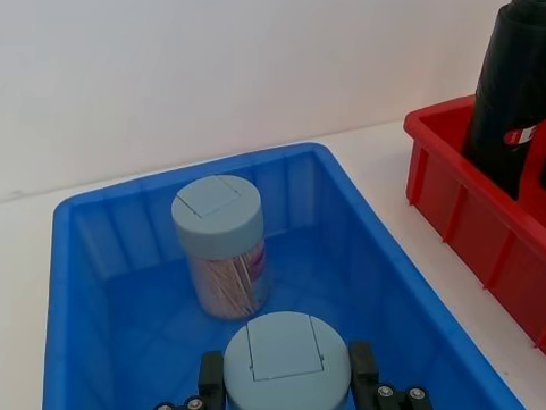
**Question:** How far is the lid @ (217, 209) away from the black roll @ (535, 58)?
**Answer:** Around 7.1 in.

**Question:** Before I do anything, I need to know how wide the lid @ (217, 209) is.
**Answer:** Around 1.8 in.

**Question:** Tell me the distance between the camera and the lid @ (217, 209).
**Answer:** Around 9.1 in.

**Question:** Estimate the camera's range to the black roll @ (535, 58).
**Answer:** Around 8.9 in.

